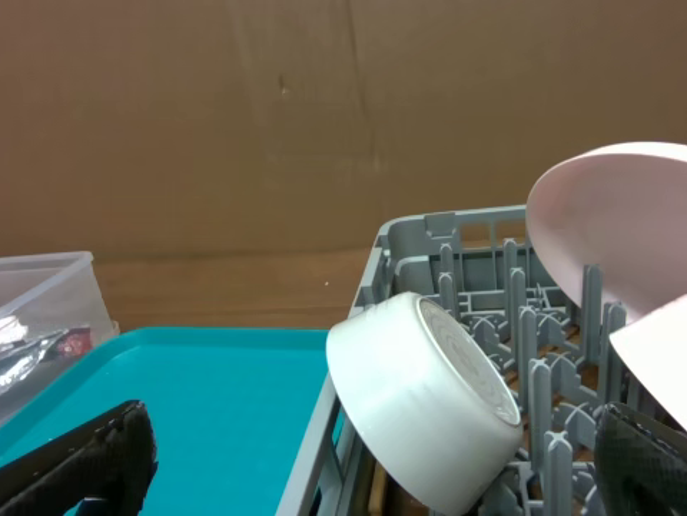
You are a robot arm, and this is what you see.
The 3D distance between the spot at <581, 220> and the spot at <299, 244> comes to forty-four centimetres.
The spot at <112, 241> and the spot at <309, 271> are thirty-seven centimetres apart.
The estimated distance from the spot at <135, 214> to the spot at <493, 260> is fifty-six centimetres.
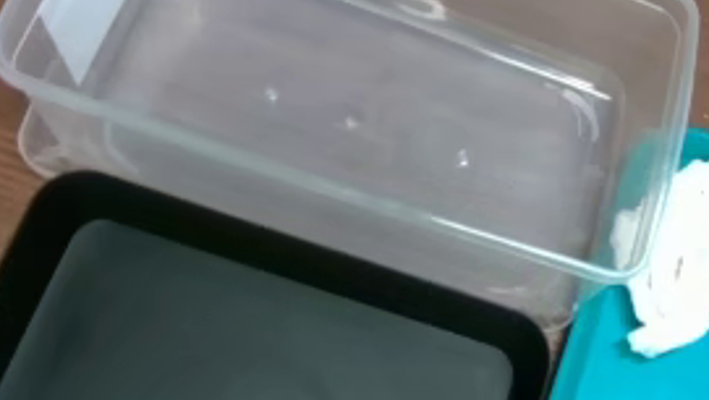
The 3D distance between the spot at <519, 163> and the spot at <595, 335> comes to twelve centimetres.
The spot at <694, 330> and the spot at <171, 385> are twenty-eight centimetres apart.
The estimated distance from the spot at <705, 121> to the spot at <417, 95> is nineteen centimetres.
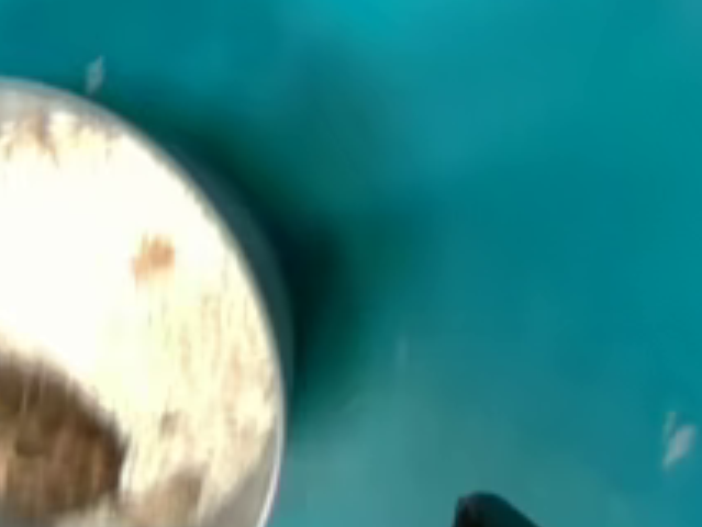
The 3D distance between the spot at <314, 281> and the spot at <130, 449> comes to six centimetres.
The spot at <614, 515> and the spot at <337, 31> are twelve centimetres apart.
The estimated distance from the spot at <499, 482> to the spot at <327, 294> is five centimetres.
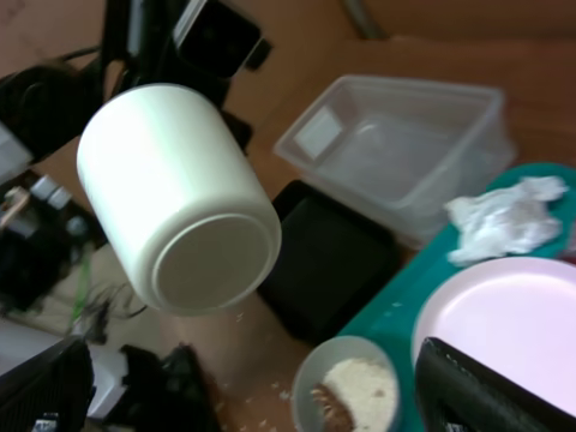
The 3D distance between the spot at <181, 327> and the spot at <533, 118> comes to sixty-four centimetres.
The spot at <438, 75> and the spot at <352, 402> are fifty-seven centimetres apart.
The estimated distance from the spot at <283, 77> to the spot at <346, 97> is thirty-six centimetres.
